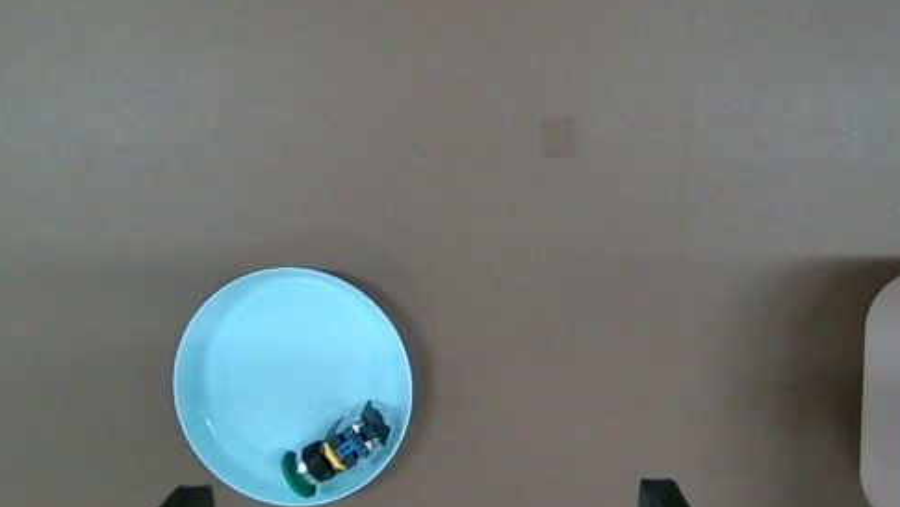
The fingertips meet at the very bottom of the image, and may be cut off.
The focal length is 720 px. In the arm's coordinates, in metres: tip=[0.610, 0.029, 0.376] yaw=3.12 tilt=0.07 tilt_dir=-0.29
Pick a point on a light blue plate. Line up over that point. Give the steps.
Light blue plate: pixel (288, 348)
Going straight down, the gripper lands at: (497, 270)
Offset right in the picture ≈ -0.164 m
Offset up in the picture ≈ -0.059 m
Picture right, in the arm's axes = (cos(yaw), sin(yaw)) = (cos(3.12), sin(3.12)) = (-1.000, 0.022)
Picture up, in the arm's axes = (-sin(yaw), cos(yaw)) = (-0.022, -1.000)
Move = offset right · picture right + offset up · picture up = -0.164 · (-1.000, 0.022) + (-0.059) · (-0.022, -1.000) = (0.165, 0.055) m
Goal = tip + move = (0.610, 0.029) + (0.165, 0.055) = (0.775, 0.084) m
Distance to move = √(0.165² + 0.055²) = 0.174 m
Lined up before moving (within 0.02 m)? 0.174 ≥ 0.02, so no
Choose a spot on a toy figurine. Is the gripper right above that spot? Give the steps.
Toy figurine: pixel (357, 435)
Going straight down, the gripper lands at: (497, 270)
Offset right in the picture ≈ -0.104 m
Offset up in the picture ≈ -0.115 m
Picture right, in the arm's axes = (cos(yaw), sin(yaw)) = (cos(3.12), sin(3.12)) = (-1.000, 0.022)
Picture up, in the arm's axes = (-sin(yaw), cos(yaw)) = (-0.022, -1.000)
Move = offset right · picture right + offset up · picture up = -0.104 · (-1.000, 0.022) + (-0.115) · (-0.022, -1.000) = (0.107, 0.113) m
Goal = tip + move = (0.610, 0.029) + (0.107, 0.113) = (0.717, 0.142) m
Distance to move = √(0.107² + 0.113²) = 0.156 m
Lined up (within 0.02 m)? 0.156 ≥ 0.02, so no
